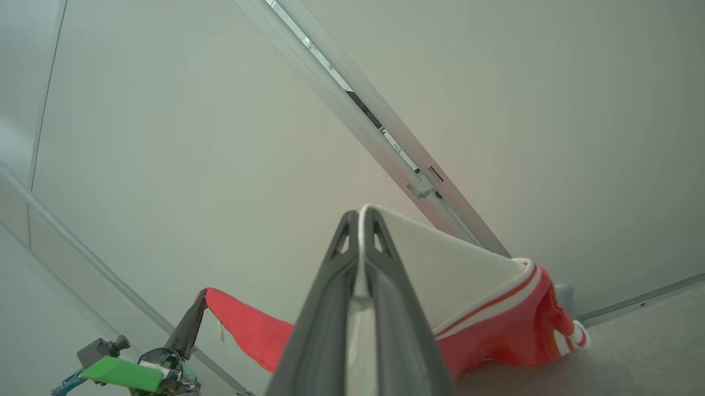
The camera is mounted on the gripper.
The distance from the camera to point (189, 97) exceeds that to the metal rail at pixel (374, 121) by 8cm.
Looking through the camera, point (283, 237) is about 63cm away.
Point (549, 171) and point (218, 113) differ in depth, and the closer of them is point (549, 171).
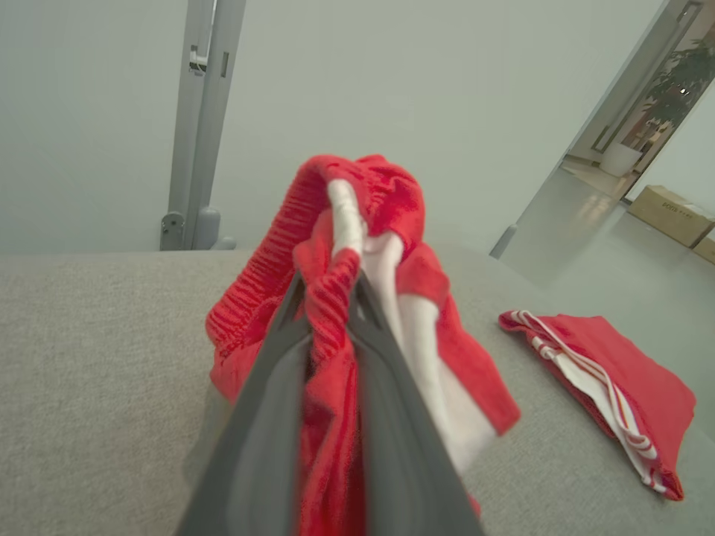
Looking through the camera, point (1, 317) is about 21cm away.
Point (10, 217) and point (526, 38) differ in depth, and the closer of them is point (10, 217).
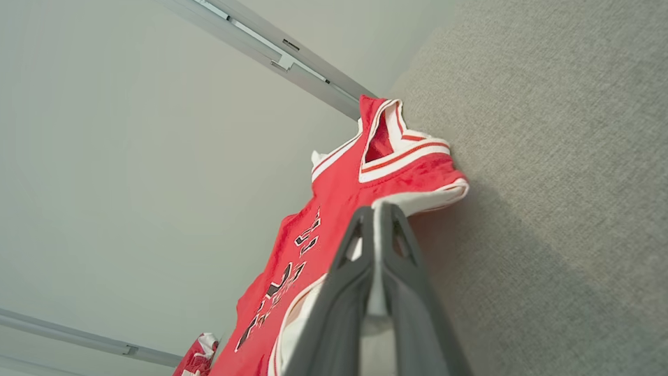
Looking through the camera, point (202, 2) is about 66cm away.
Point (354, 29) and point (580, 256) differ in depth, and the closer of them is point (580, 256).
